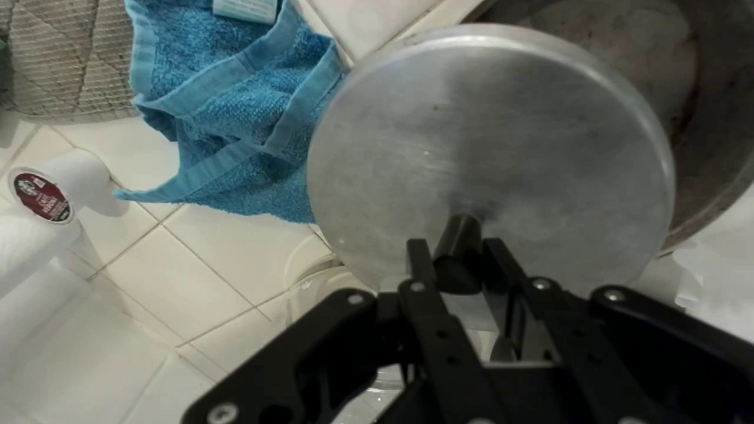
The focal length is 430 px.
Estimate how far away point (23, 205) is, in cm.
31.4
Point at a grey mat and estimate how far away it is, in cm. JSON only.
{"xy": [70, 59], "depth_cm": 28.0}
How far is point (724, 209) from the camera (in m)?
0.214
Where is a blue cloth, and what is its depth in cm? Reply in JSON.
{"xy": [235, 118], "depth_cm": 23.2}
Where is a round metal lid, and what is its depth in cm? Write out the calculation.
Position in the image: (488, 141)
Opposite edges: (308, 156), (674, 161)
Span in the image = √((674 − 308)² + (161 − 156)²) = 366 px
Physical span ≈ 13.8 cm
Distance = focal length × physical span / span in the image = 430 × 13.8 / 366 = 16.2 cm
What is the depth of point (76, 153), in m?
0.329
